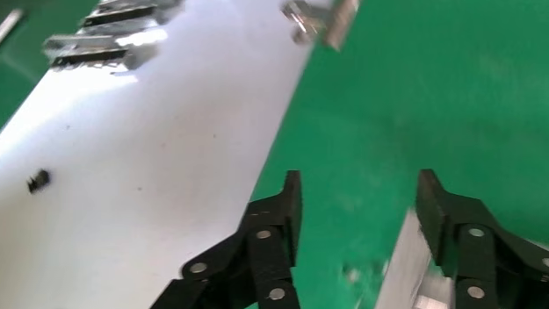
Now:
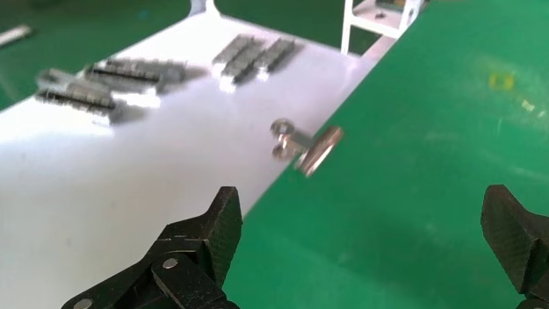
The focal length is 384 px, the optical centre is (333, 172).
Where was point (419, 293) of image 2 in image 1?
[489, 131]
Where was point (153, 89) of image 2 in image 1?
[153, 21]
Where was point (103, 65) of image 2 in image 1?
[96, 15]
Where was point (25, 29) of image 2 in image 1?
[19, 12]
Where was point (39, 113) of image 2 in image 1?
[61, 83]
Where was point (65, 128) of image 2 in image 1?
[91, 89]
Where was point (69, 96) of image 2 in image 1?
[80, 56]
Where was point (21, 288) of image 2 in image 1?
[120, 237]
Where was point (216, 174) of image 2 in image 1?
[246, 85]
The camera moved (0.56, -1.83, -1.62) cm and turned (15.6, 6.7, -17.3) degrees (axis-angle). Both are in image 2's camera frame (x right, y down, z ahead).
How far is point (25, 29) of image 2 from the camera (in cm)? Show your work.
In image 1: (19, 12)
Lens distortion: small
Without the rotation = (19, 12) rotated by (-15.6, -6.7, 17.3) degrees = (25, 25)
Shift in y = 25 - 29 = -4 px, too small to triangulate
Depth ~ 202.1 cm
